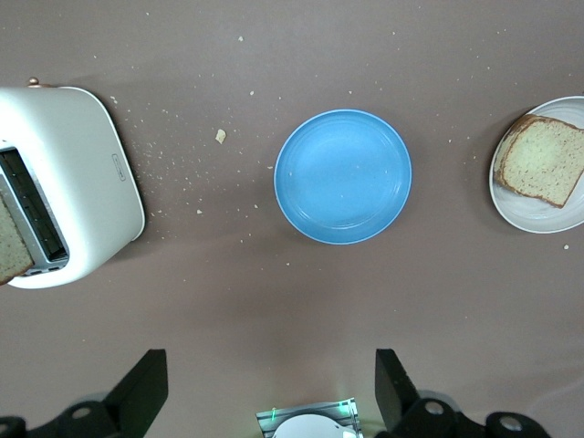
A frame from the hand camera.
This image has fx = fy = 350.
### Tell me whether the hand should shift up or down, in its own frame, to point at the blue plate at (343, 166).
up

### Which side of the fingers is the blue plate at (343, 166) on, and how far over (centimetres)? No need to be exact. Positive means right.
8

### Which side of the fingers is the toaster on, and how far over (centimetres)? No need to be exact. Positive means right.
-24

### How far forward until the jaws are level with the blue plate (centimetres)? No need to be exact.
37

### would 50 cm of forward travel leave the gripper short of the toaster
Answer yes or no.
no

